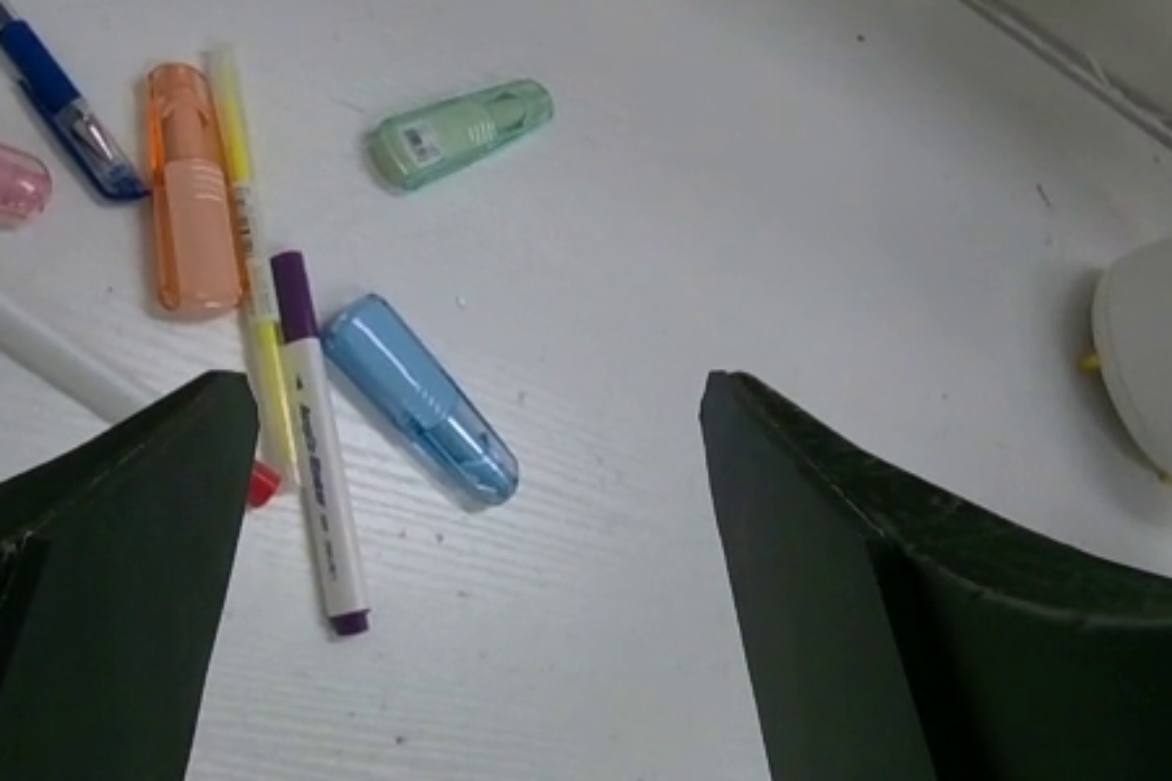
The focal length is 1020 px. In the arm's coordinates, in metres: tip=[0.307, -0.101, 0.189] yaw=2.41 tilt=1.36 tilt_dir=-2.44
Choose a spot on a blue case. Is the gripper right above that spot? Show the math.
Blue case: pixel (418, 397)
Spot straight below the gripper: (163, 563)
Gap right in the image ≈ 0.072 m
Gap up in the image ≈ 0.058 m
Image right, in the arm's axes = (cos(yaw), sin(yaw)) = (cos(2.41), sin(2.41)) = (-0.744, 0.668)
Image up, in the arm's axes = (-sin(yaw), cos(yaw)) = (-0.668, -0.744)
Move = gap right · image right + gap up · image up = 0.072 · (-0.744, 0.668) + 0.058 · (-0.668, -0.744) = (-0.092, 0.005) m
New position = tip + move = (0.307, -0.101) + (-0.092, 0.005) = (0.215, -0.096) m
Length of the move = √((-0.092)² + 0.005²) = 0.092 m
Lined up (within 0.02 m)? 0.092 ≥ 0.02, so no
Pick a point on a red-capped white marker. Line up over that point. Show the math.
Red-capped white marker: pixel (16, 324)
Spot straight below the gripper: (163, 563)
Gap right in the image ≈ -0.050 m
Gap up in the image ≈ 0.060 m
Image right, in the arm's axes = (cos(yaw), sin(yaw)) = (cos(2.41), sin(2.41)) = (-0.744, 0.668)
Image up, in the arm's axes = (-sin(yaw), cos(yaw)) = (-0.668, -0.744)
Move = gap right · image right + gap up · image up = -0.050 · (-0.744, 0.668) + 0.060 · (-0.668, -0.744) = (-0.003, -0.078) m
New position = tip + move = (0.307, -0.101) + (-0.003, -0.078) = (0.304, -0.179) m
Length of the move = √((-0.003)² + (-0.078)²) = 0.078 m
Already lined up (within 0.02 m)? 0.078 ≥ 0.02, so no
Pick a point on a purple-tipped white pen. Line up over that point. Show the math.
Purple-tipped white pen: pixel (319, 451)
Spot straight below the gripper: (163, 563)
Gap right in the image ≈ 0.042 m
Gap up in the image ≈ 0.037 m
Image right, in the arm's axes = (cos(yaw), sin(yaw)) = (cos(2.41), sin(2.41)) = (-0.744, 0.668)
Image up, in the arm's axes = (-sin(yaw), cos(yaw)) = (-0.668, -0.744)
Move = gap right · image right + gap up · image up = 0.042 · (-0.744, 0.668) + 0.037 · (-0.668, -0.744) = (-0.056, 0.001) m
New position = tip + move = (0.307, -0.101) + (-0.056, 0.001) = (0.251, -0.100) m
Length of the move = √((-0.056)² + 0.001²) = 0.056 m
Already lined up (within 0.02 m)? 0.056 ≥ 0.02, so no
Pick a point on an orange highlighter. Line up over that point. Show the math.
Orange highlighter: pixel (188, 188)
Spot straight below the gripper: (163, 563)
Gap right in the image ≈ -0.011 m, ignoring height (the point only appears right of the landing spot because of the viewpoint)
Gap up in the image ≈ 0.111 m
Image right, in the arm's axes = (cos(yaw), sin(yaw)) = (cos(2.41), sin(2.41)) = (-0.744, 0.668)
Image up, in the arm's axes = (-sin(yaw), cos(yaw)) = (-0.668, -0.744)
Move = gap right · image right + gap up · image up = -0.011 · (-0.744, 0.668) + 0.111 · (-0.668, -0.744) = (-0.066, -0.090) m
New position = tip + move = (0.307, -0.101) + (-0.066, -0.090) = (0.241, -0.191) m
Length of the move = √((-0.066)² + (-0.090)²) = 0.112 m
Already lined up (within 0.02 m)? 0.112 ≥ 0.02, so no
